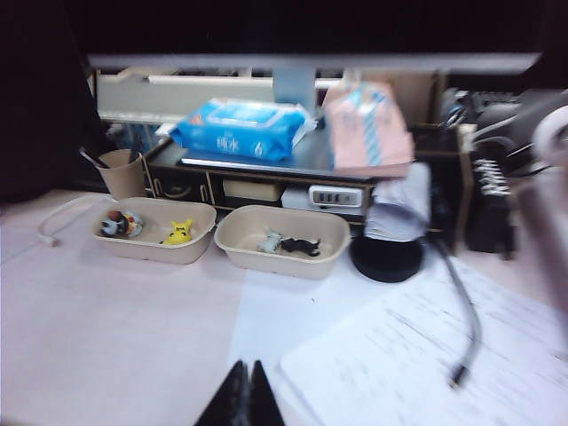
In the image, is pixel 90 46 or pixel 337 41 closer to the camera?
pixel 337 41

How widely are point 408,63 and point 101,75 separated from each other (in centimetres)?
67.4

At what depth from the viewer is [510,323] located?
47.9cm

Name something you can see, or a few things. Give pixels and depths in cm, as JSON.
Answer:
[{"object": "yellow doll", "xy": [180, 234], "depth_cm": 62.8}]

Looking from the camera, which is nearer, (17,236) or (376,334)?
(376,334)

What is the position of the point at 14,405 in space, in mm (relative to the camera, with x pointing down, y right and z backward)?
(204, -289, -422)

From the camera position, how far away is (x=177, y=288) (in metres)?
0.562

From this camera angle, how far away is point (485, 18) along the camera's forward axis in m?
0.479

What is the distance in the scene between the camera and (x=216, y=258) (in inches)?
24.08

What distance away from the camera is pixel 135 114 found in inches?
35.13

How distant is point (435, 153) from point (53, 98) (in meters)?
0.613

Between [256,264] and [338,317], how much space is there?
5.41 inches

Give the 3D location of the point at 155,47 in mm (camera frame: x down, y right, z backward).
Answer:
(-249, -202, -615)

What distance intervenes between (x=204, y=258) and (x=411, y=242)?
1.011 feet

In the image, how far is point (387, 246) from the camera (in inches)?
22.92

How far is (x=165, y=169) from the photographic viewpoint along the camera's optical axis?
25.16 inches

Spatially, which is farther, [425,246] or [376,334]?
[425,246]

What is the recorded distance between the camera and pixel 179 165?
0.633 meters
